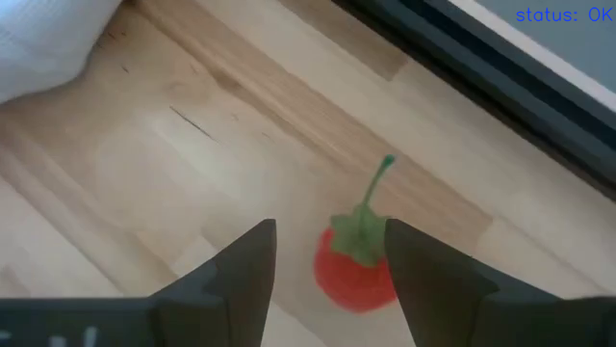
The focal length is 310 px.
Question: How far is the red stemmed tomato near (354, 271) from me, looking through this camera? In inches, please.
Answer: 4.6

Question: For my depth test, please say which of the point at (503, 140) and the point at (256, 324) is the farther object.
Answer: point at (503, 140)

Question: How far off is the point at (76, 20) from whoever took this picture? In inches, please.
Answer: 5.0

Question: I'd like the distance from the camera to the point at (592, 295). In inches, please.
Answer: 5.3

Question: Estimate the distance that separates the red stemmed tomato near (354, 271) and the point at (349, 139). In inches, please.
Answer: 2.5

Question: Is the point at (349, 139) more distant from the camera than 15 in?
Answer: no

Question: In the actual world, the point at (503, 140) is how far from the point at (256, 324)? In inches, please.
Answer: 5.4

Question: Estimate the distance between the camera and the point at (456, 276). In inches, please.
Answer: 2.6

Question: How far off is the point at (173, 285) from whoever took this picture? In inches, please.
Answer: 2.4

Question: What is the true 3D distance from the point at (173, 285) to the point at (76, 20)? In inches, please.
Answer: 5.0

